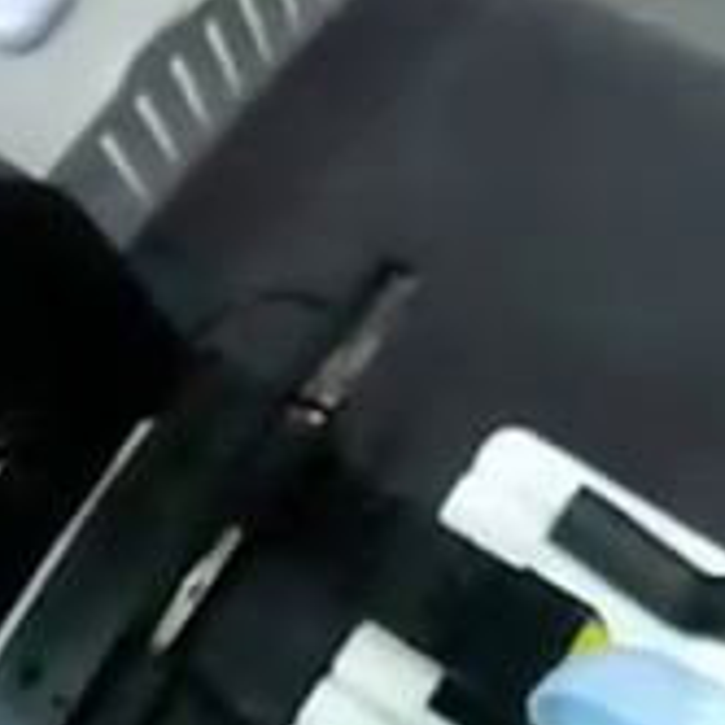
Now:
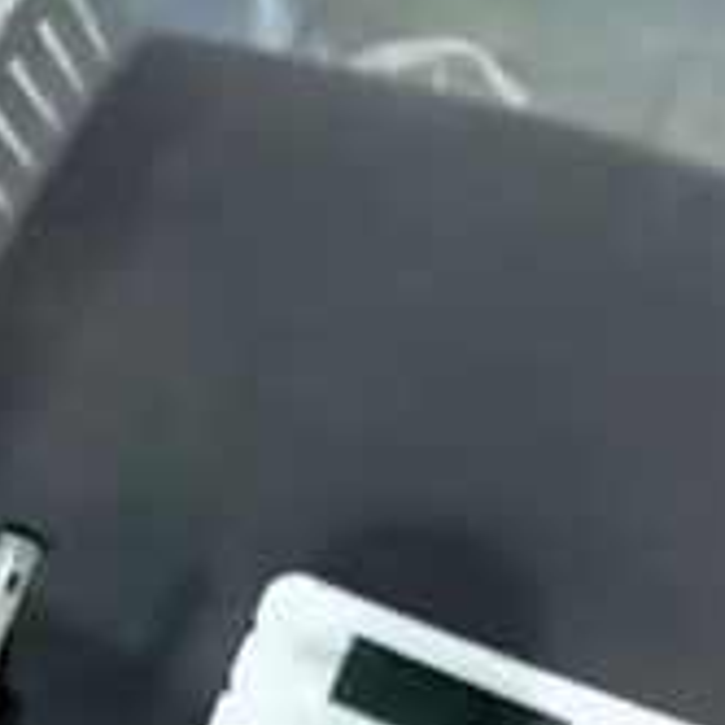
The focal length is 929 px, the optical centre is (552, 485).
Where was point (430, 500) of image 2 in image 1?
[645, 388]
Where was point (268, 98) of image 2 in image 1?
[526, 14]
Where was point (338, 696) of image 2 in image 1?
[553, 537]
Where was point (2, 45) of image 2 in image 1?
out of view
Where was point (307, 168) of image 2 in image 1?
[565, 84]
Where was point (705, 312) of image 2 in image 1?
out of view
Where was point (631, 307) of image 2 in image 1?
out of view
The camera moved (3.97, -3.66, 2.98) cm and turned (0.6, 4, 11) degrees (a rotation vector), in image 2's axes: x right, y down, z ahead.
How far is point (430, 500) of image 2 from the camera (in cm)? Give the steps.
Same point in image 1: (645, 388)
Lens distortion: small
With the camera's turn undone = (645, 388) rotated by (-0.6, -4, -11) degrees = (561, 388)
Parallax in x = 561 − 430 = 131 px
Pixels from centre = 561 − 552 = 9 px
Depth = (focal length × move right − pixels from centre × move ahead) / parallax = (929 × 3.97 − 9 × 2.98) / 131 = (3688.13 − 26.82) / 131 = 3661.31 / 131 = 27.9 cm
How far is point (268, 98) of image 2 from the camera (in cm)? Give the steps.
Same point in image 1: (526, 14)
Lens distortion: too large to triangulate
Depth by eye ≈ 32.7 cm
